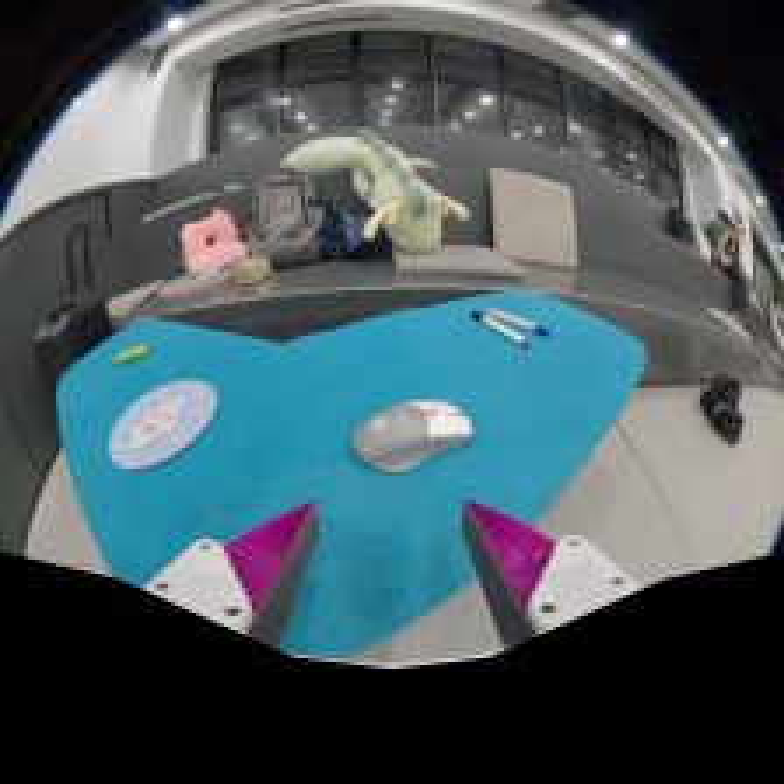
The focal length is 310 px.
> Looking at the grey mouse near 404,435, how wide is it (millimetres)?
roughly 60mm
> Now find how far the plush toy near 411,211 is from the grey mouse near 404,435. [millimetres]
roughly 921mm
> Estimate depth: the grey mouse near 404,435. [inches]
roughly 11.5in
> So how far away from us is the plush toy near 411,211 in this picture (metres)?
roughly 0.930m
